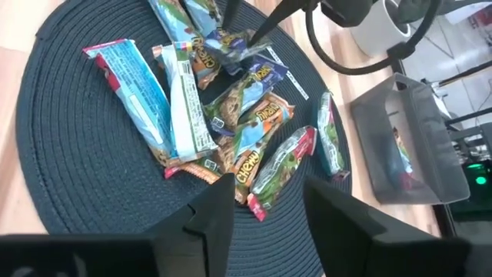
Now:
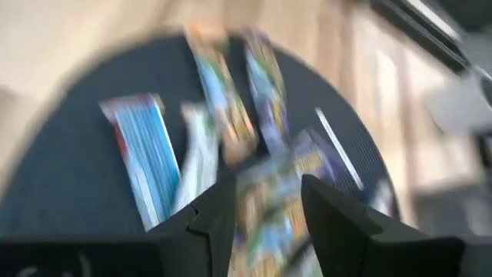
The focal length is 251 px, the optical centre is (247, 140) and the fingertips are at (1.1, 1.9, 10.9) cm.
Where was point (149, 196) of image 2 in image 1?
[150, 121]
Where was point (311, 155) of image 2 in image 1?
[262, 67]
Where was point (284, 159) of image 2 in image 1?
[245, 77]
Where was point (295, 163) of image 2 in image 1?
[252, 76]
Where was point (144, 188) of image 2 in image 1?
[144, 116]
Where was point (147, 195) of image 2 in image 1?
[148, 122]
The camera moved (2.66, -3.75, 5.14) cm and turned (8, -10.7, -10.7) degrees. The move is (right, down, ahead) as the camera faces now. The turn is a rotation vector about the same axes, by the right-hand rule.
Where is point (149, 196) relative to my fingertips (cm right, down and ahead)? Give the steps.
Same point in image 1: (150, 121)
Lens distortion: small
With the camera's turn undone = (150, 121) rotated by (-8, 10.7, 10.7) degrees = (203, 144)
Parallax in x = 203 - 149 = 54 px
Pixels from centre = 203 - 247 = -44 px
Depth = (focal length * move right - pixels from centre * move ahead) / parallax = (251 * 2.66 - (-44) * 5.14) / 54 = (667.66 - (-226.16)) / 54 = 893.82 / 54 = 16.6 cm
Right of the camera = (x - centre x) * depth / focal length = (149 - 247) * 16.6 / 251 = -6.5 cm
Down from the camera = (y - centre y) * depth / focal length = (196 - 140) * 16.6 / 251 = 3.7 cm
Offset = (right, down, depth) - fingertips = (-6.5, 3.7, 16.6) - (1.1, 1.9, 10.9) = (-7.6, 1.8, 5.7) cm
Between the fingers? no
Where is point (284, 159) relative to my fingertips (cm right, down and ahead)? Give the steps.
Same point in image 1: (245, 77)
Lens distortion: small
With the camera's turn undone = (245, 77) rotated by (-8, 10.7, 10.7) degrees = (300, 117)
Parallax in y = 117 - 159 = -42 px
Pixels from centre = 117 - 140 = -23 px
Depth = (focal length * move down - pixels from centre * move ahead) / parallax = (251 * (-3.75) - (-23) * 5.14) / (-42) = (-941.25 - (-118.22)) / (-42) = -823.03 / (-42) = 19.6 cm
Right of the camera = (x - centre x) * depth / focal length = (284 - 247) * 19.6 / 251 = 2.9 cm
Down from the camera = (y - centre y) * depth / focal length = (159 - 140) * 19.6 / 251 = 1.5 cm
Offset = (right, down, depth) - fingertips = (2.9, 1.5, 19.6) - (1.1, 1.9, 10.9) = (1.8, -0.4, 8.7) cm
Between the fingers? no
